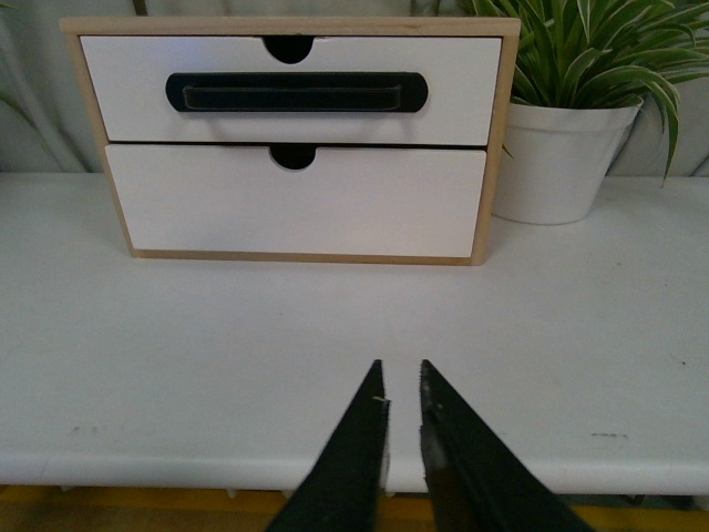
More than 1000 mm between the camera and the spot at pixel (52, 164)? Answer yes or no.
no
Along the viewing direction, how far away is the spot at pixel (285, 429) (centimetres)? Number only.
26.6
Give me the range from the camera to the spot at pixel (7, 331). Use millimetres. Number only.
348
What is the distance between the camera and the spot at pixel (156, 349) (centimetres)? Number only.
32.9
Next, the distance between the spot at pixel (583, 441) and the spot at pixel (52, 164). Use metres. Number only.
0.770
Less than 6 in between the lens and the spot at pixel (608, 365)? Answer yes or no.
no
